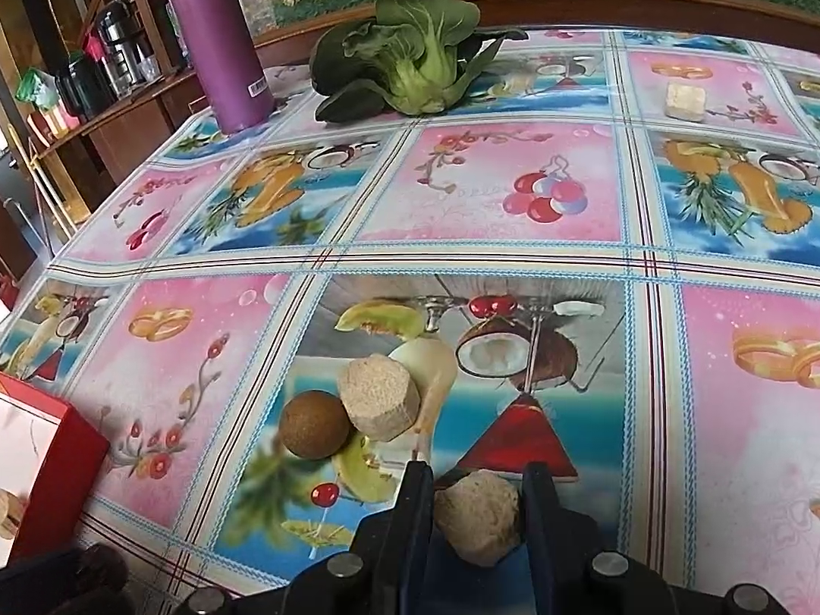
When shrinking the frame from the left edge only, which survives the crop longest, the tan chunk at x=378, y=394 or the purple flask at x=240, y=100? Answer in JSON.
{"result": "the tan chunk"}
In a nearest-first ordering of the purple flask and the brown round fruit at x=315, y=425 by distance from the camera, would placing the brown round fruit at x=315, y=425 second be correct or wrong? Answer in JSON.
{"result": "wrong"}
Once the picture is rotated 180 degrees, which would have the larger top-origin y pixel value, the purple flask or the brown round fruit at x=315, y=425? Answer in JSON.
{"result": "the purple flask"}
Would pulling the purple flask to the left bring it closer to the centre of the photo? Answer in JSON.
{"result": "no"}
